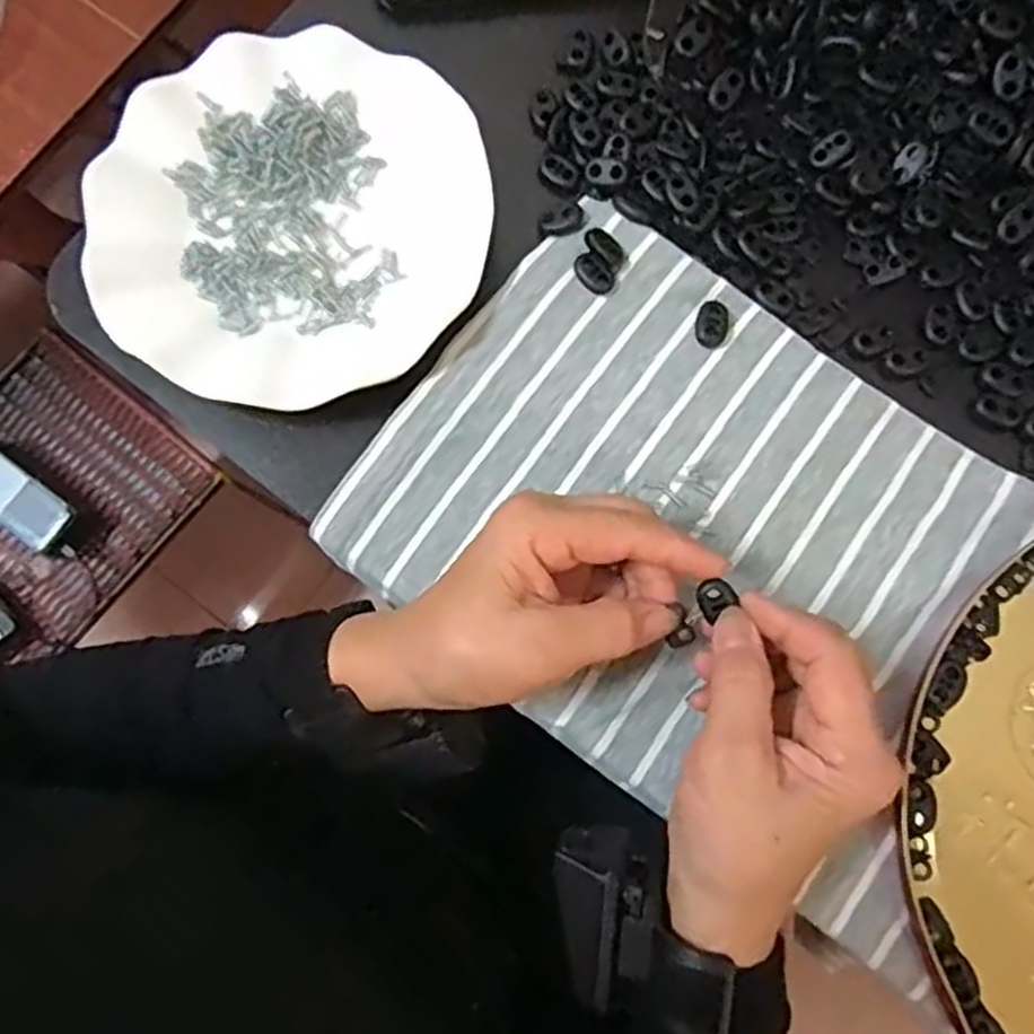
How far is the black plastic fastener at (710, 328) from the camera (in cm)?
39.6
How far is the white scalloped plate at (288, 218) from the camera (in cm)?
39.9
